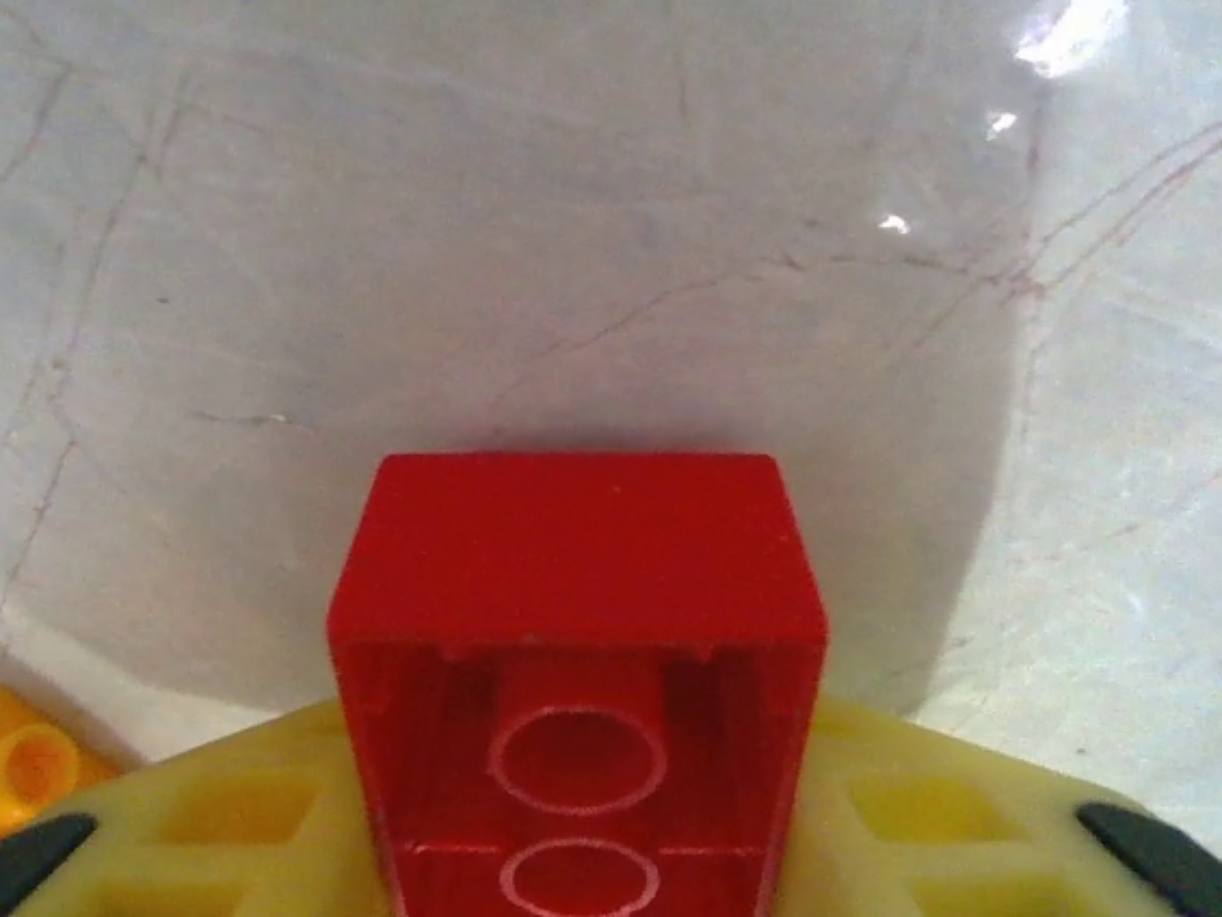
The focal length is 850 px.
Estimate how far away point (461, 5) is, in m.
0.055
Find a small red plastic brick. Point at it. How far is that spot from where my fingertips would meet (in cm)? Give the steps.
Where the fingertips would meet: at (581, 721), depth ≈ 9.3 cm
Small red plastic brick: at (580, 641), depth ≈ 5.5 cm
Ahead = object depth - fingertip depth = 5.5 - 9.3 = -3.8 cm
Right of the fingertips ≈ -0.1 cm
Down from the fingertips ≈ -1.9 cm
Distance = √(ahead² + right² + down²) = √((-3.8)² + (-0.1)² + (-1.9)²) = 4.2 cm
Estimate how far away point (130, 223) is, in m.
0.064
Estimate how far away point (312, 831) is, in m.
0.061
